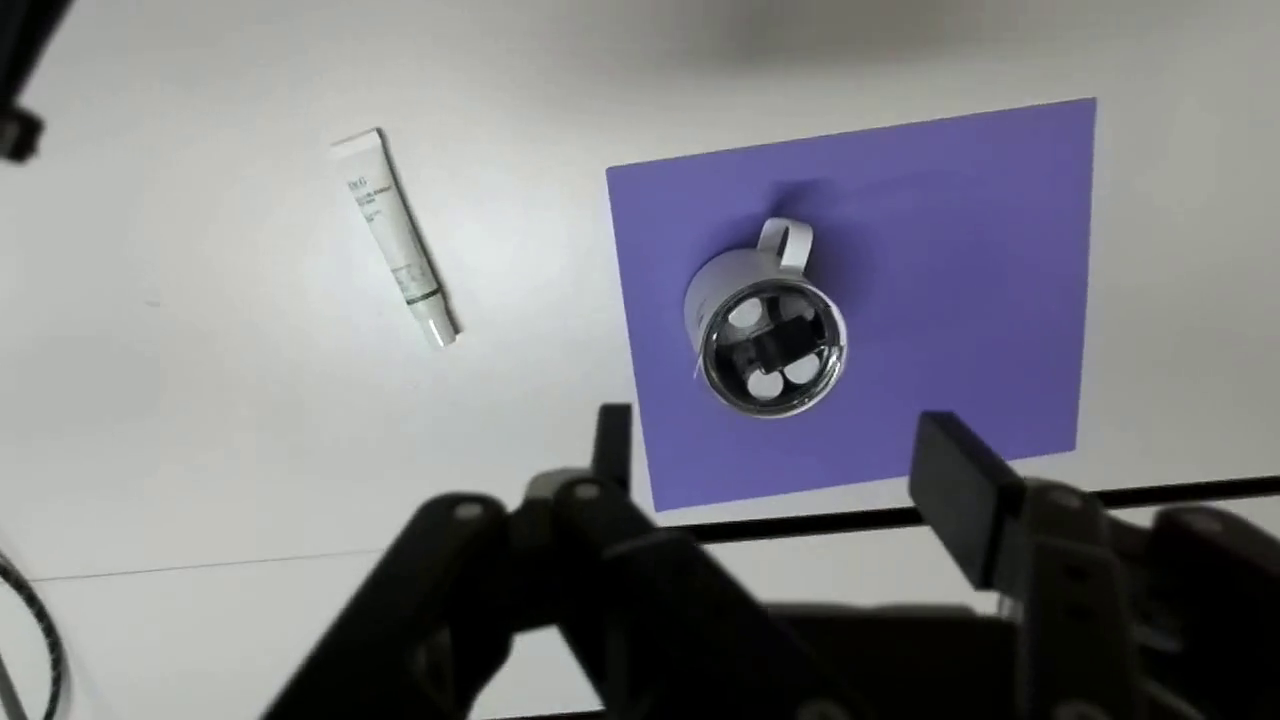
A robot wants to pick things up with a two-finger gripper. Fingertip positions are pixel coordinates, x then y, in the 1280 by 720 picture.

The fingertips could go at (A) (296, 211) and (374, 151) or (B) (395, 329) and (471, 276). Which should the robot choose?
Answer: B

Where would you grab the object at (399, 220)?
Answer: [[375, 262], [438, 242]]

